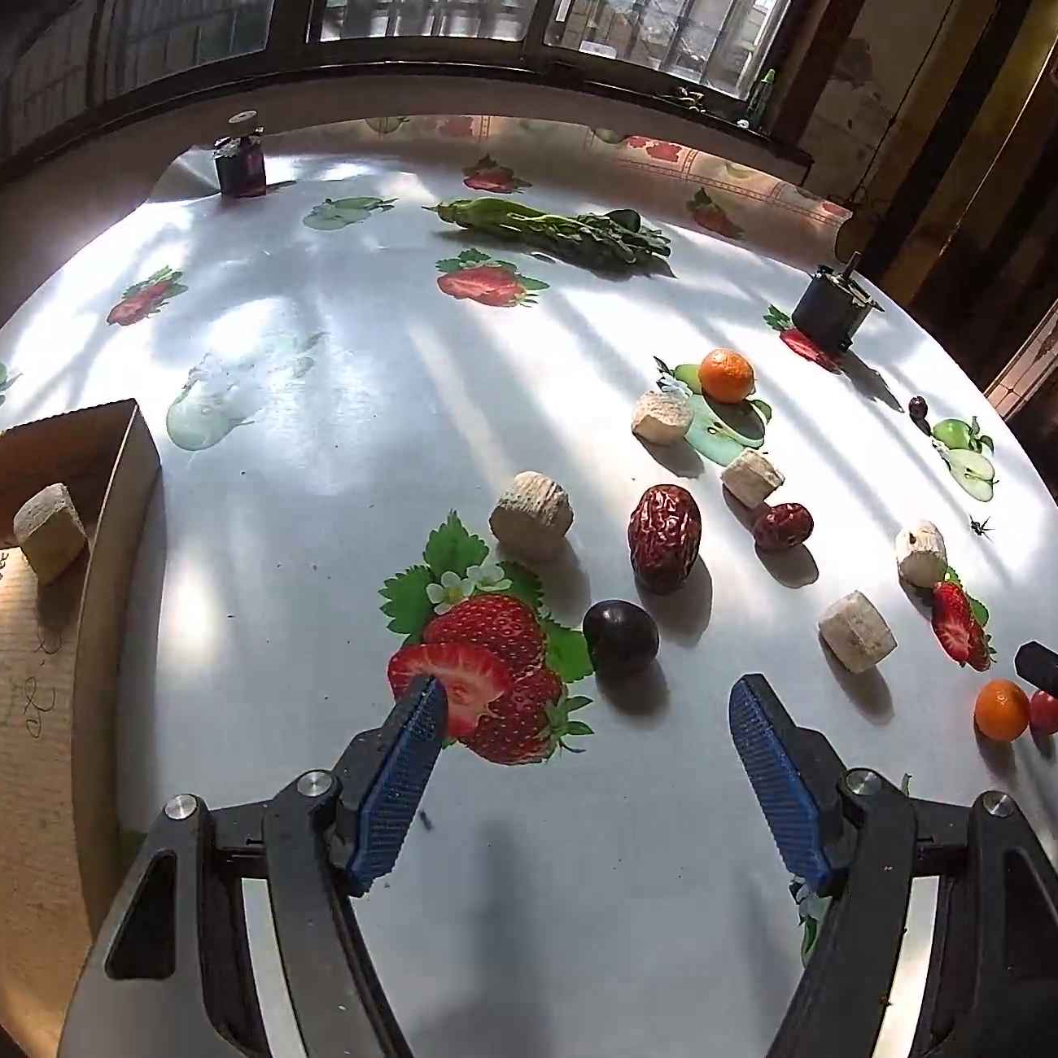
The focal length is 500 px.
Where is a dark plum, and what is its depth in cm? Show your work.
Pixel: (619, 637)
Edges: (611, 599), (632, 676)
Size in the image = √((632 − 611)² + (676 − 599)²) = 80 px
True size ≈ 2.7 cm
Depth = focal length × true size / size in the image = 500 × 2.7 / 80 = 16.9 cm
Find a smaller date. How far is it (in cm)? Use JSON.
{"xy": [784, 525], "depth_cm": 21.1}
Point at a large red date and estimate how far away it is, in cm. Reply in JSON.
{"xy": [665, 538], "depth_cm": 18.1}
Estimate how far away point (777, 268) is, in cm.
47.2
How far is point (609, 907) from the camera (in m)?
0.12
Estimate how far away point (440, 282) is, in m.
0.28
